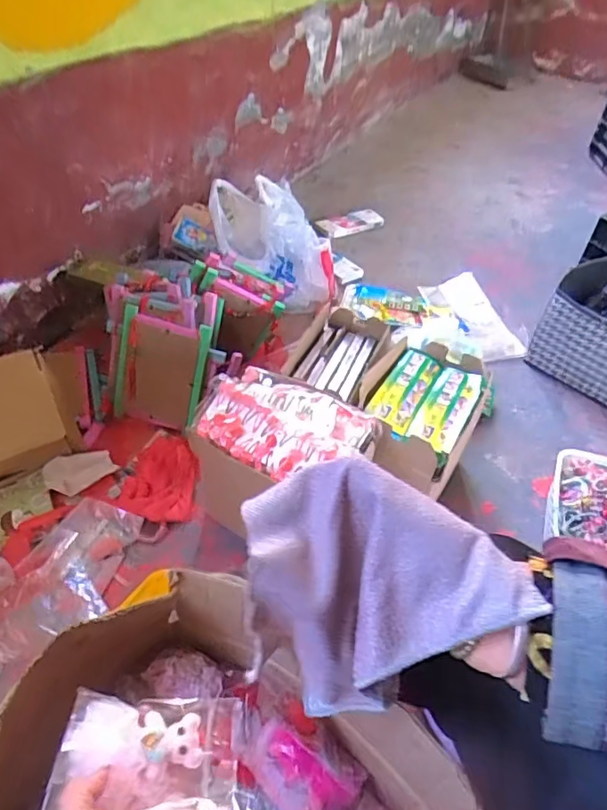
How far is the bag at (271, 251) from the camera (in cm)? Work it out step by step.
Endpoints: (221, 179), (307, 311)
True span ≈ 36.7 cm
Span in the image = √((307 - 221)² + (311 - 179)²) = 158 px
Focal length ≈ 560 px
Depth = focal length · true span / span in the image = 560 · 36.7 / 158 = 130.1 cm
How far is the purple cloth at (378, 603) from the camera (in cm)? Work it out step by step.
Endpoints: (303, 704), (530, 571)
True span ≈ 16.2 cm
Span in the image = √((530 - 303)² + (704 - 571)²) = 263 px
Depth = focal length · true span / span in the image = 560 · 16.2 / 263 = 34.5 cm
